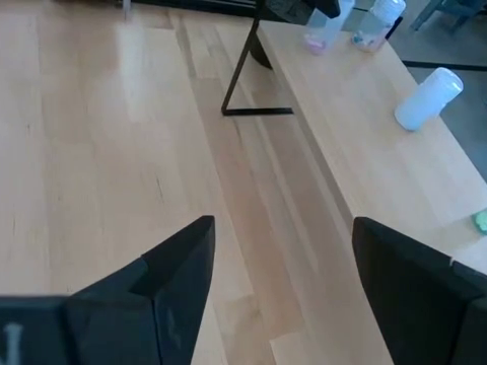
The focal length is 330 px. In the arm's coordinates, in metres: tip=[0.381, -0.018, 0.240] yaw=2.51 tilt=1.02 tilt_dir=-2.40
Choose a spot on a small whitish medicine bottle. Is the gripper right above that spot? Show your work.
Small whitish medicine bottle: at (377, 21)
Where the gripper would land: (181, 348)
Gap right in the picture ≈ 0.157 m
Gap up in the picture ≈ 0.327 m
Picture right, in the arm's axes = (cos(yaw), sin(yaw)) = (cos(2.51), sin(2.51)) = (-0.807, 0.590)
Picture up, in the arm's axes = (-sin(yaw), cos(yaw)) = (-0.590, -0.807)
Move = gap right × picture right + gap up × picture up = 0.157 × (-0.807, 0.590) + 0.327 × (-0.590, -0.807) = (-0.320, -0.171) m
Target = tip + move = (0.381, -0.018) + (-0.320, -0.171) = (0.061, -0.189) m
Length of the move = √((-0.320)² + (-0.171)²) = 0.363 m
Lined up (within 0.02 m)? 0.363 ≥ 0.02, so no
